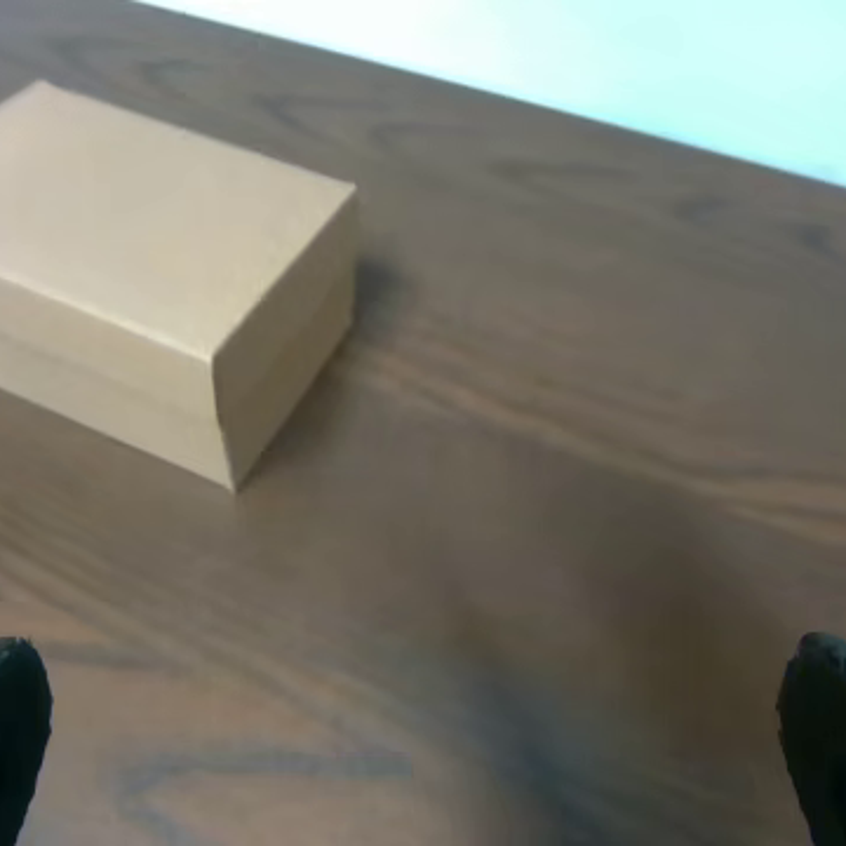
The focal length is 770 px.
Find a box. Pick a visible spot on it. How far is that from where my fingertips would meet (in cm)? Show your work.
Where the fingertips would meet: at (402, 699), depth ≈ 9.5 cm
Box: at (111, 257), depth ≈ 32.9 cm
Forward = object depth − fingertip depth = 32.9 − 9.5 = 23.4 cm
Right of the fingertips ≈ -12.6 cm
Down from the fingertips ≈ -10.5 cm
Straight-line distance = √(forward² + right² + down²) = √(23.4² + (-12.6)² + (-10.5)²) = 28.6 cm
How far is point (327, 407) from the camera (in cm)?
41.9
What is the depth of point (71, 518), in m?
0.365
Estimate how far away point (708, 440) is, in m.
0.425
